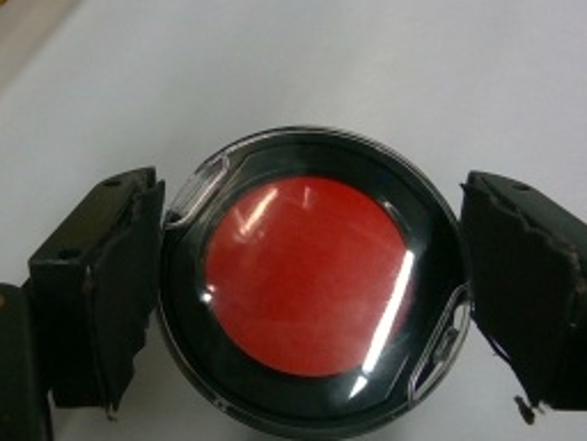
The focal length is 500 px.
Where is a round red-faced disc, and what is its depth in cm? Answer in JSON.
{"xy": [310, 285], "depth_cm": 8.4}
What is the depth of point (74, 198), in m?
0.155
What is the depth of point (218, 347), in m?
0.078
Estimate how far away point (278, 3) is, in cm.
18.6
